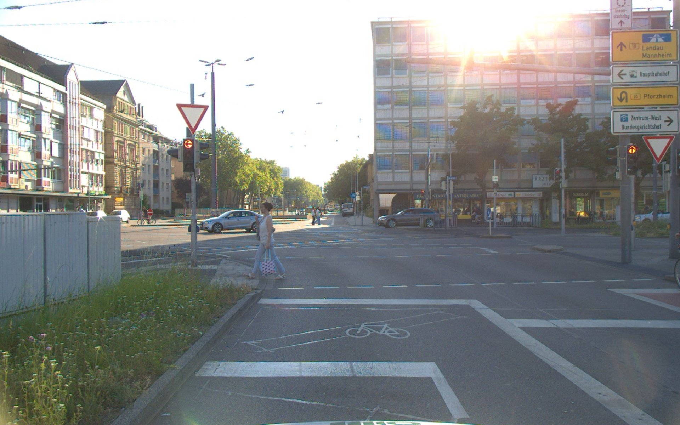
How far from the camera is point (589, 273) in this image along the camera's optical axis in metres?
13.2

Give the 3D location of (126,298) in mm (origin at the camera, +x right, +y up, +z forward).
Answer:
(-2713, -1051, 7074)

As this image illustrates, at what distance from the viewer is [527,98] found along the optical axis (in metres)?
57.2

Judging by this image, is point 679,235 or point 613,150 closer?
point 679,235

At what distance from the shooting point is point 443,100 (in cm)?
5783

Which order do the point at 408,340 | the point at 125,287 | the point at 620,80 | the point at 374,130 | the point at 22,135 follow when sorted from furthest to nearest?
the point at 22,135 → the point at 374,130 → the point at 620,80 → the point at 125,287 → the point at 408,340

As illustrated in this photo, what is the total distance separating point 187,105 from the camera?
14.5 meters

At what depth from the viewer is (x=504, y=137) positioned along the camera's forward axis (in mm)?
50556

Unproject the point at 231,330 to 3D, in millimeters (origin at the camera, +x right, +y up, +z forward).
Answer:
(-1408, -1429, 7059)

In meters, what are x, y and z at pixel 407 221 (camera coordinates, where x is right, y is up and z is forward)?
(4.60, -0.89, 42.78)

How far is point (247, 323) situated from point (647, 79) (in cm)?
1370

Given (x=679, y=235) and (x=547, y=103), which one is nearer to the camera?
(x=679, y=235)

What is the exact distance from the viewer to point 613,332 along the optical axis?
7.13 meters

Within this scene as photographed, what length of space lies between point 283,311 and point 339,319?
100 cm

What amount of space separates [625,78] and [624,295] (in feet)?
26.4

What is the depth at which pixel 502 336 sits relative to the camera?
22.8 feet

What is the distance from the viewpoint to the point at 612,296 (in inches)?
396

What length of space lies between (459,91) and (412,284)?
4902 centimetres

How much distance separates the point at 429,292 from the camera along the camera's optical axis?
10382 millimetres

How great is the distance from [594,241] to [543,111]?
3648 cm

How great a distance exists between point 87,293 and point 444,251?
545 inches

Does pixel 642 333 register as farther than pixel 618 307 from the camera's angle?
No

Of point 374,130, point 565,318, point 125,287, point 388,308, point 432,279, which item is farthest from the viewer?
point 374,130
